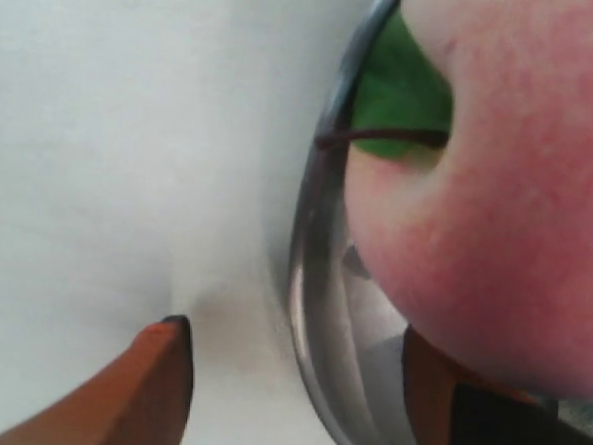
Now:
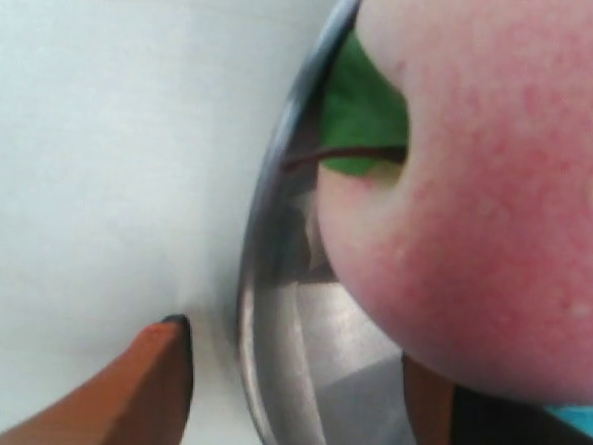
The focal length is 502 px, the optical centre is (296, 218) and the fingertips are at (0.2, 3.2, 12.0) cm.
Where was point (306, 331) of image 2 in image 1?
[349, 298]
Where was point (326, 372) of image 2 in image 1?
[366, 333]
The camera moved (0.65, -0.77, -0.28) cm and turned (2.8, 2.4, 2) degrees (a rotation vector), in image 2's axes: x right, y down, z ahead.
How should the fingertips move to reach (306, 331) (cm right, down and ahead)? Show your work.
Same point in image 1: (349, 298)
Lens distortion: small
With the camera's turn undone = (349, 298) rotated by (-2.8, -2.4, -2) degrees = (331, 321)
Disparity in x = 331 - 306 = 25 px
Pixels from centre = 331 - 296 = 35 px
Depth = (focal length * move right - pixels from centre * move ahead) / disparity = (502 * 0.65 - 35 * (-0.28)) / 25 = (326.3 - (-9.8)) / 25 = 336.1 / 25 = 13.4 cm
Right of the camera = (x - centre x) * depth / focal length = (306 - 296) * 13.4 / 502 = 0.3 cm
Down from the camera = (y - centre y) * depth / focal length = (331 - 218) * 13.4 / 502 = 3.0 cm
From the fingertips = (right, down, depth) - fingertips = (0.3, 3.0, 13.4) - (0.2, 3.2, 12.0) = (0.1, -0.2, 1.4) cm
Would closing now pinch that exact spot? maybe
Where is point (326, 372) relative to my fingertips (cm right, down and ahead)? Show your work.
Same point in image 1: (366, 333)
Lens distortion: small
With the camera's turn undone = (366, 333) rotated by (-2.8, -2.4, -2) degrees = (350, 356)
Disparity in x = 350 - 326 = 24 px
Pixels from centre = 350 - 296 = 54 px
Depth = (focal length * move right - pixels from centre * move ahead) / disparity = (502 * 0.65 - 54 * (-0.28)) / 24 = (326.3 - (-15.12)) / 24 = 341.42 / 24 = 14.2 cm
Right of the camera = (x - centre x) * depth / focal length = (326 - 296) * 14.2 / 502 = 0.8 cm
Down from the camera = (y - centre y) * depth / focal length = (372 - 218) * 14.2 / 502 = 4.4 cm
From the fingertips = (right, down, depth) - fingertips = (0.8, 4.4, 14.2) - (0.2, 3.2, 12.0) = (0.6, 1.2, 2.2) cm
Would closing now pinch that exact spot? no
